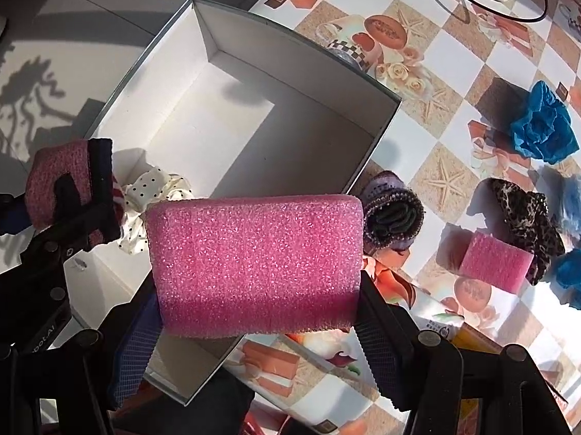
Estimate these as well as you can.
<question>If someone wrongly assumed the small pink foam block at x=494, y=262 and the large pink foam block at x=236, y=267 were equally far from the camera, would they underestimate or overestimate how big the small pink foam block at x=494, y=262 is compared with the large pink foam block at x=236, y=267?</question>
<answer>underestimate</answer>
<question>Compared with the small pink foam block at x=494, y=262, which side edge of the frame is the large pink foam block at x=236, y=267 closer to, right or left?</question>
<answer>left</answer>
<question>Suppose something hits the large pink foam block at x=236, y=267 on the side opposite the small pink foam block at x=494, y=262. Does the large pink foam block at x=236, y=267 move right or left in the image?</question>
<answer>right</answer>
